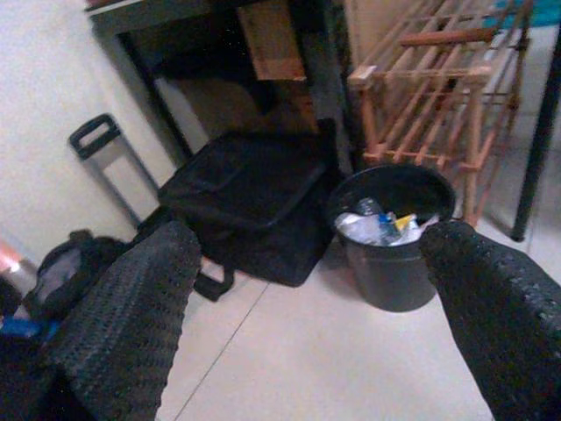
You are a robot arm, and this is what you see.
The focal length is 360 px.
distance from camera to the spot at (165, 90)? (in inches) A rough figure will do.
45in, roughly.
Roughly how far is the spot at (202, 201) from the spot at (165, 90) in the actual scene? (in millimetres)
That's roughly 471mm.
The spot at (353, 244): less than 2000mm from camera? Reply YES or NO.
YES
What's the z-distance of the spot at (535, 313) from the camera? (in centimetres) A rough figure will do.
Roughly 6cm.
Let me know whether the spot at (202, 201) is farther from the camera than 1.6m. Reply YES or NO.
NO
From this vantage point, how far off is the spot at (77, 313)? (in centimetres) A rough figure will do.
6cm from the camera.
